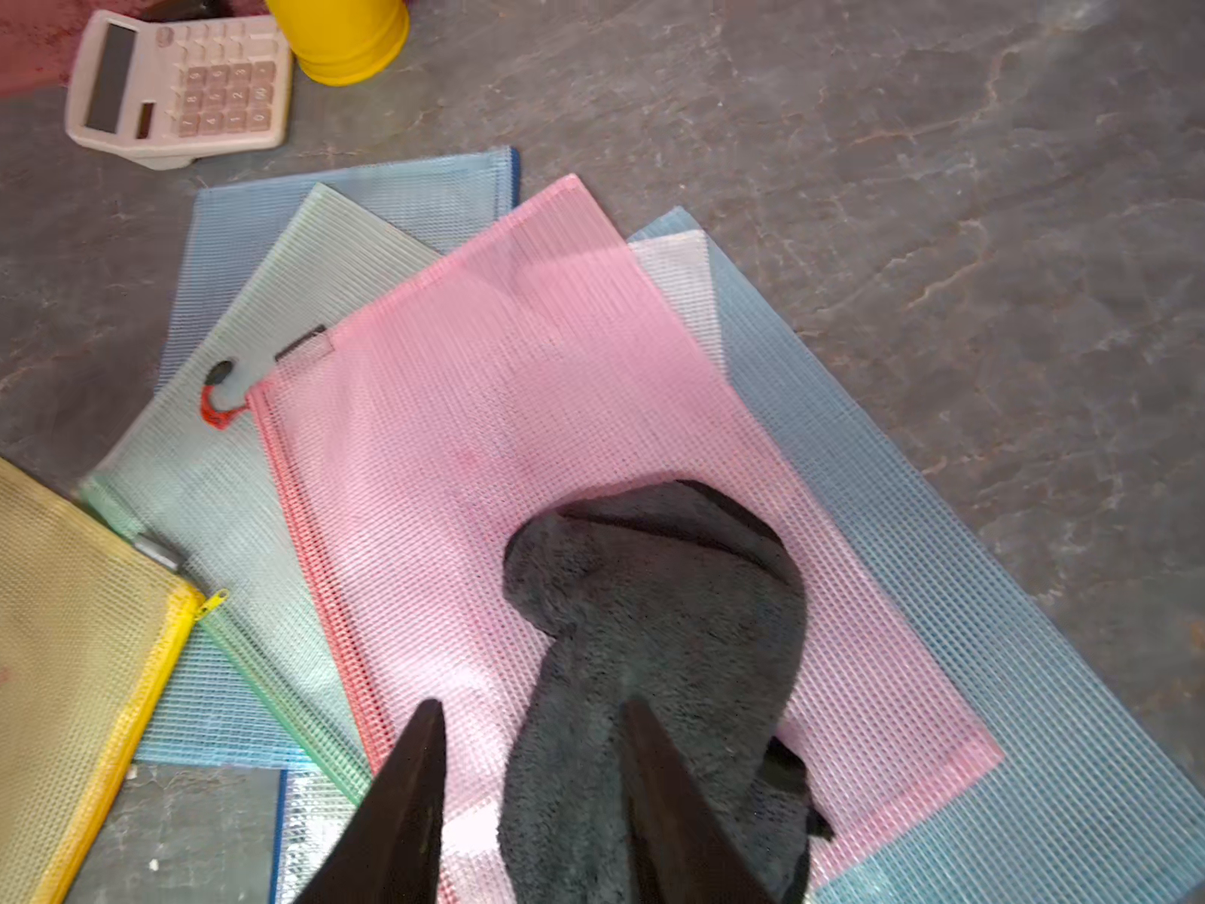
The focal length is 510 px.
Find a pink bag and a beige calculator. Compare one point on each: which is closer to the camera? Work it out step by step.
Pink bag: at (520, 392), depth ≈ 28.9 cm
Beige calculator: at (178, 87), depth ≈ 38.2 cm
Depths: 28.9 < 38.2
Closer: pink bag
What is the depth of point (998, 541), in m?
0.231
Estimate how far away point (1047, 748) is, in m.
0.207
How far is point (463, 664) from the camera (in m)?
0.253
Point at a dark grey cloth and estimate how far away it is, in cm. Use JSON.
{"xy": [663, 609], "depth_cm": 22.0}
